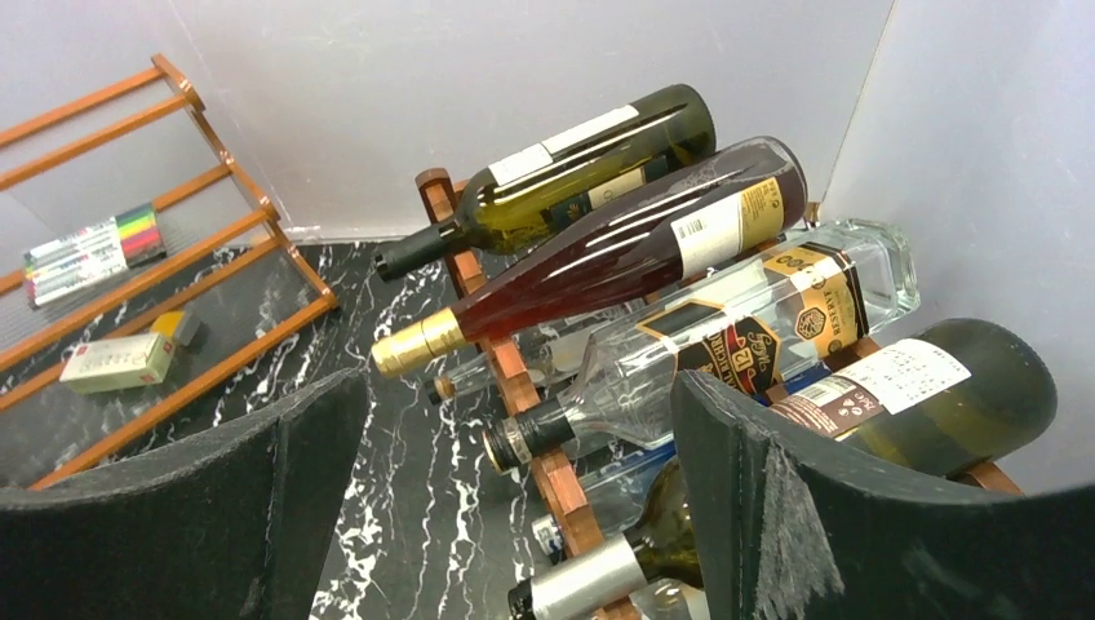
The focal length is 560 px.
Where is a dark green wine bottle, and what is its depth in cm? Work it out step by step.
Position in the image: (648, 138)
Endpoints: (377, 272), (706, 107)
Apparent span = sqrt((706 - 377)^2 + (272 - 107)^2) = 368 px
True span: about 29.1 cm
Distance = focal length * true span / apparent span = 560 * 29.1 / 368 = 44.3 cm
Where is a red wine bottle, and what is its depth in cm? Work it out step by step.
Position in the image: (697, 216)
Endpoints: (375, 361), (802, 170)
Apparent span = sqrt((802 - 375)^2 + (361 - 170)^2) = 468 px
True span: about 31.9 cm
Distance = focal length * true span / apparent span = 560 * 31.9 / 468 = 38.2 cm
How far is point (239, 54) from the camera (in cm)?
66.2
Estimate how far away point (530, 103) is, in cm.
69.5
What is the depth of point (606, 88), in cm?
67.5
